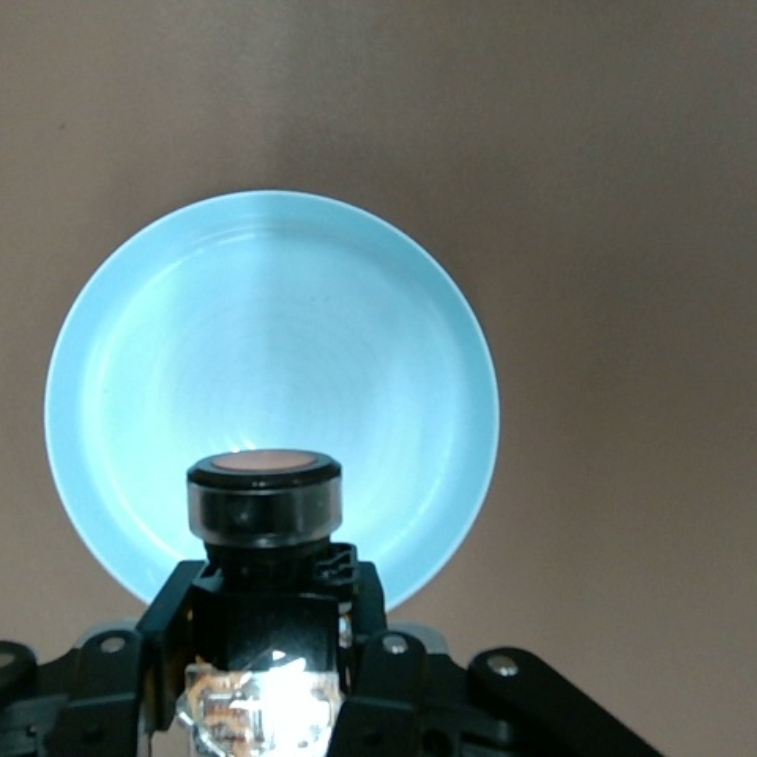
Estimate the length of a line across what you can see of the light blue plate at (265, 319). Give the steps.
Actual span: about 18.5 cm
Edges: (46, 393), (497, 402)
Span in pixels = sqrt((497 - 46)^2 + (402 - 393)^2) = 451 px
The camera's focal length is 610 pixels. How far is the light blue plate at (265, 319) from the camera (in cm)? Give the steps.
Depth = focal length * actual span / span in pixels = 610 * 18.5 / 451 = 25.0 cm
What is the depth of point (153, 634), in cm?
12.3
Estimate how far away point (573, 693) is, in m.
0.10
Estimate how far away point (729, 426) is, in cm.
27.2
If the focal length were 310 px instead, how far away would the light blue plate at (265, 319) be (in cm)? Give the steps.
Depth = focal length * actual span / span in pixels = 310 * 18.5 / 451 = 12.7 cm
